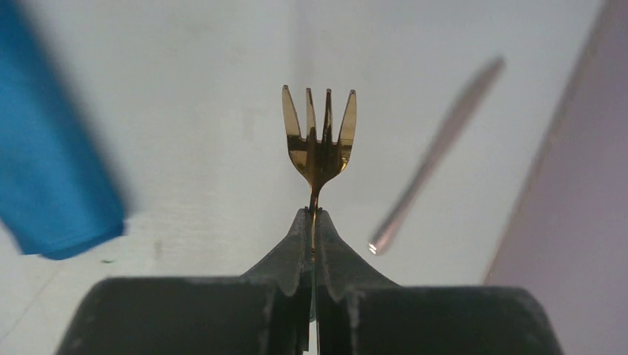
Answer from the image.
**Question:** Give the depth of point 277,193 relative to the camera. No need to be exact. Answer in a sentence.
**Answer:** From the viewpoint of this photo, point 277,193 is 27 cm away.

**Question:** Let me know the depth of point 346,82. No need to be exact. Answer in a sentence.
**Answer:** Point 346,82 sits 23 cm from the camera.

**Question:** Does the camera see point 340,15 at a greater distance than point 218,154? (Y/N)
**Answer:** N

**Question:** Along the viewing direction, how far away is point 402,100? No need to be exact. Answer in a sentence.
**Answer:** The z-distance from the camera to point 402,100 is 24 cm.

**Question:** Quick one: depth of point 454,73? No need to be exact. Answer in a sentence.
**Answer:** Along the camera's viewing axis, point 454,73 is 24 cm out.

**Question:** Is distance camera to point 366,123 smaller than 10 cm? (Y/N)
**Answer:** N

